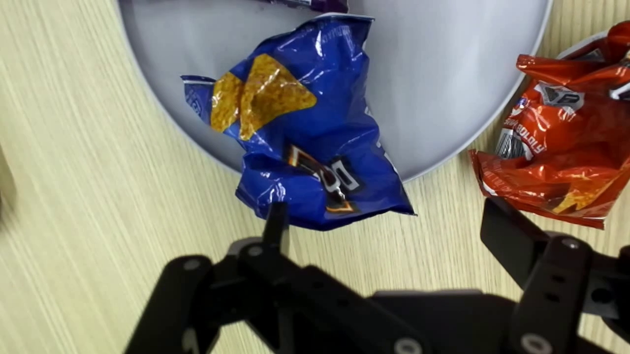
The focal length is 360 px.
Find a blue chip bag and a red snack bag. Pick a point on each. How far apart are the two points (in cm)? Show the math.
Blue chip bag: at (285, 103), depth: about 19.3 cm
Red snack bag: at (556, 167), depth: about 19.9 cm
Difference across the image: about 15.3 cm
Depth difference = 19.9 - 19.3 = 0.6 cm
Total distance = sqrt(difference across the image^2 + depth difference^2) = sqrt(15.3^2 + 0.6^2) = 15.3 cm
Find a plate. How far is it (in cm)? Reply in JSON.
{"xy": [445, 45], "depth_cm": 23.6}
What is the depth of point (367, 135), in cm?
22.5
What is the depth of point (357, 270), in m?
0.295
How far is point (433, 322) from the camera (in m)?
0.084
